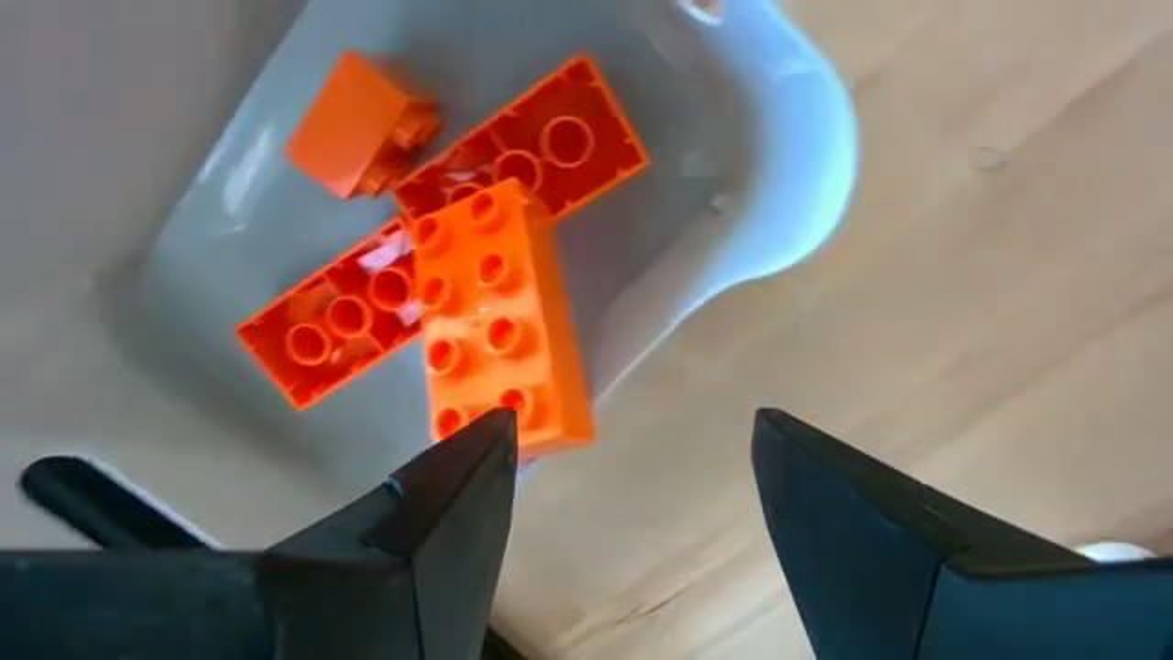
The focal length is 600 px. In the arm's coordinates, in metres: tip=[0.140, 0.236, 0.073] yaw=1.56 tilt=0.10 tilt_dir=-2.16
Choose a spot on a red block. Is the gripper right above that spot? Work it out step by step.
Red block: pixel (559, 140)
Spot straight below the gripper: (646, 377)
Gap right in the image: about -0.025 m
Gap up in the image: about 0.055 m
Image right, in the arm's axes = (cos(yaw), sin(yaw)) = (cos(1.56), sin(1.56)) = (0.011, 1.000)
Image up, in the arm's axes = (-sin(yaw), cos(yaw)) = (-1.000, 0.011)
Move = gap right * image right + gap up * image up = -0.025 * (0.011, 1.000) + 0.055 * (-1.000, 0.011) = (-0.055, -0.024) m
Goal = tip + move = (0.140, 0.236) + (-0.055, -0.024) = (0.085, 0.212) m
Length of the move = sqrt((-0.055)^2 + (-0.024)^2) = 0.060 m
Lined up (within 0.02 m)? 0.060 >= 0.02, so no
